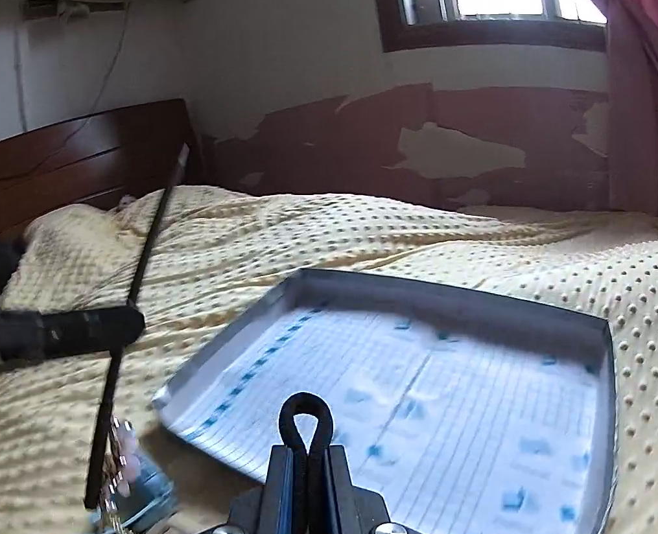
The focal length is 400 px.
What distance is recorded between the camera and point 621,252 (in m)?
0.423

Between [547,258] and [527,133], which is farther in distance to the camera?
[527,133]

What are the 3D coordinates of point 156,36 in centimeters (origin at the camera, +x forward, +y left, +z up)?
(133.6, 66.3, 99.4)

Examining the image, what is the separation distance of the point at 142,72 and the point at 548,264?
1.520 meters

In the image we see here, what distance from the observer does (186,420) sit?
0.320 m

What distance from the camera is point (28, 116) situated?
1.010 meters

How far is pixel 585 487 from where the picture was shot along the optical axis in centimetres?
19.6

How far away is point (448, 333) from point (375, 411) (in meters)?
0.118

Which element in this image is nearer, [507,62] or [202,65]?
[507,62]

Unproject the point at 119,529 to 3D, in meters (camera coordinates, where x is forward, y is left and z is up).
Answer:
(0.191, 0.138, -0.165)

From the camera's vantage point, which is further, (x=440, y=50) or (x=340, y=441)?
(x=440, y=50)

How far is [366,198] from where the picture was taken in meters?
0.690

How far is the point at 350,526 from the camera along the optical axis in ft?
0.232

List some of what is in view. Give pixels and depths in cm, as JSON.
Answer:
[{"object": "dark wooden headboard", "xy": [53, 165], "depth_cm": 105.8}]

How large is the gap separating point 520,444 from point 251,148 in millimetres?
1428

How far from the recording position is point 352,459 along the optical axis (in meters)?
0.257

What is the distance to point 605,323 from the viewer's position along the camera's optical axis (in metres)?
0.294

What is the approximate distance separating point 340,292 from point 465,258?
222mm
